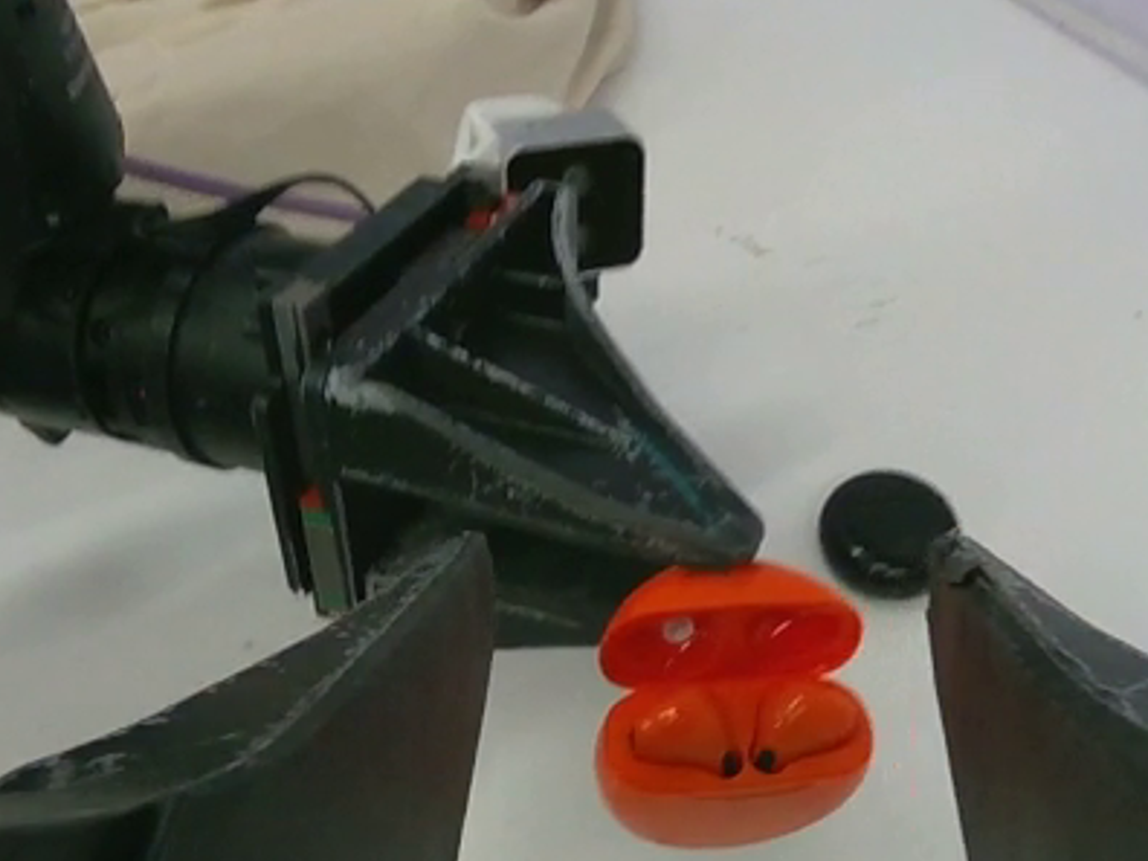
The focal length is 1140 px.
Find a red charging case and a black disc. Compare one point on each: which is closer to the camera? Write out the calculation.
Red charging case: at (734, 746), depth ≈ 20.5 cm
Black disc: at (882, 520), depth ≈ 38.5 cm
Comparison: 20.5 < 38.5
Answer: red charging case
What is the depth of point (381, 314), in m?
0.223
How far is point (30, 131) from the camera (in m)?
0.216
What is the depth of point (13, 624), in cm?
36.0
